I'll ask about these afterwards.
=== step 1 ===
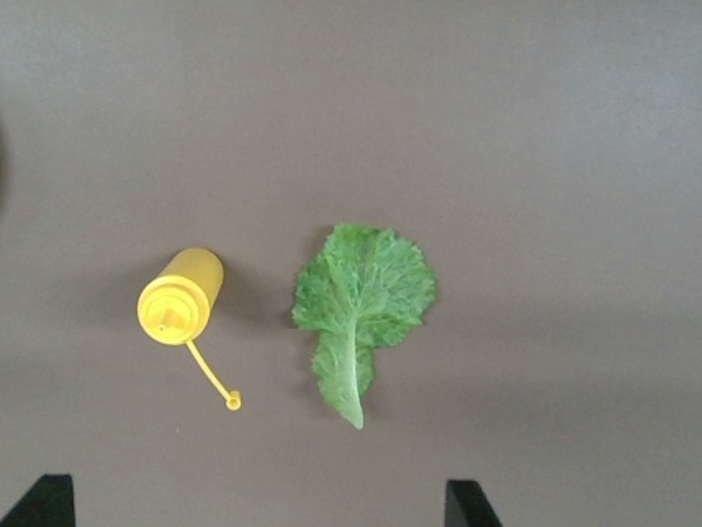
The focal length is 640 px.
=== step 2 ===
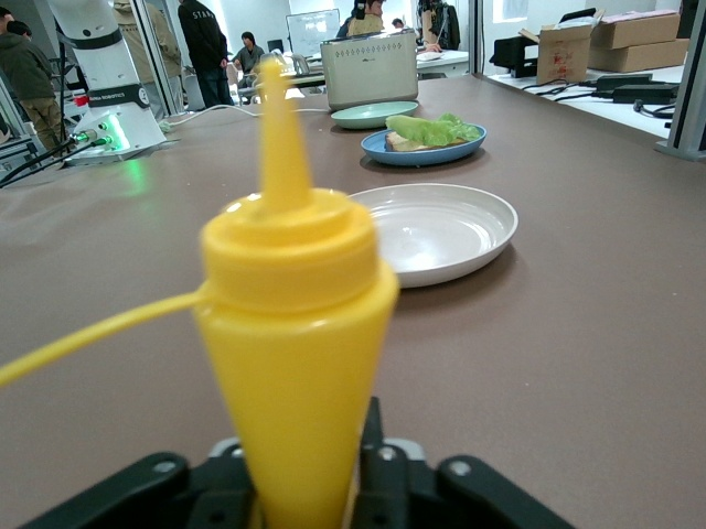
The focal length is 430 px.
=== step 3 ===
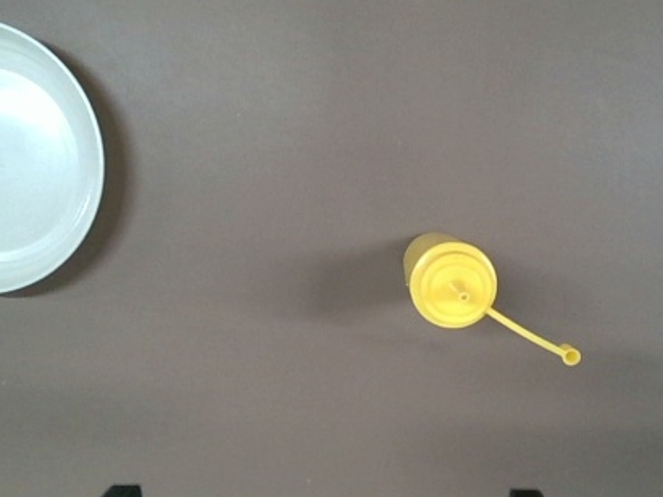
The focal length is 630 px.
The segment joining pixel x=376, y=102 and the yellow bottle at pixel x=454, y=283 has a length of 7.6in.
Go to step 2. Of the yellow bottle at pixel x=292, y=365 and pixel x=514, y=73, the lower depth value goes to the yellow bottle at pixel x=292, y=365.
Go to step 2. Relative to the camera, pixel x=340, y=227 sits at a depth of 2.8in.
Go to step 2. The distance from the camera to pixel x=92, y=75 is 37.1in.
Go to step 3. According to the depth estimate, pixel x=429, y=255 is 13.4in from the camera.
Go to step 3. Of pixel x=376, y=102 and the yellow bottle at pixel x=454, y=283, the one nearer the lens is the yellow bottle at pixel x=454, y=283.
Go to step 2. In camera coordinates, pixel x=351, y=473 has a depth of 4.2in.
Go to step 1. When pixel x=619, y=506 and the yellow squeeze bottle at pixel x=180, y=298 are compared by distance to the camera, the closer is the yellow squeeze bottle at pixel x=180, y=298.
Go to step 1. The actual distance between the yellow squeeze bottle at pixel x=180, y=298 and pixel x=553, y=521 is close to 17.2in.
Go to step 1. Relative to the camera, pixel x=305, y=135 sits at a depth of 21.1in.
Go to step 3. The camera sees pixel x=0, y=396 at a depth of 20.2in.
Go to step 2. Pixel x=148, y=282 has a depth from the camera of 15.8in.
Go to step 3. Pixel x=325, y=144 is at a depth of 18.6in.
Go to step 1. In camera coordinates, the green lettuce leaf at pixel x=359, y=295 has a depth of 21.5in.
